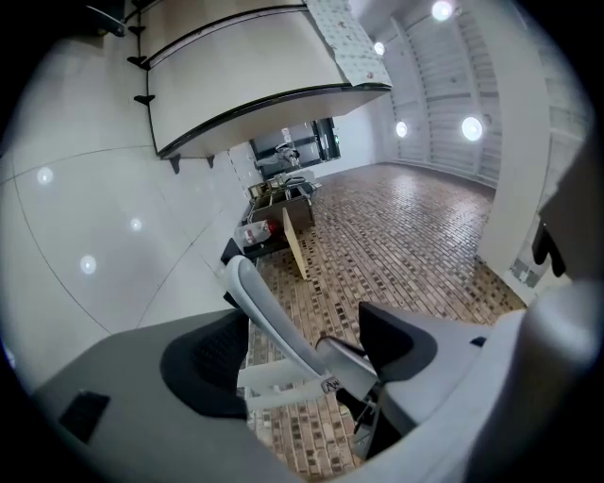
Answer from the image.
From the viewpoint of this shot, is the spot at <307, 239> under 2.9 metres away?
yes
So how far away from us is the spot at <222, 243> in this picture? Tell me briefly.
About 1.32 metres.
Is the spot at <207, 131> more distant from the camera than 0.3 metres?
yes
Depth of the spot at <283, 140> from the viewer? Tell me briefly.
Close to 4.48 metres.
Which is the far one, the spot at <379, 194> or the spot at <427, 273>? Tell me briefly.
The spot at <379, 194>.
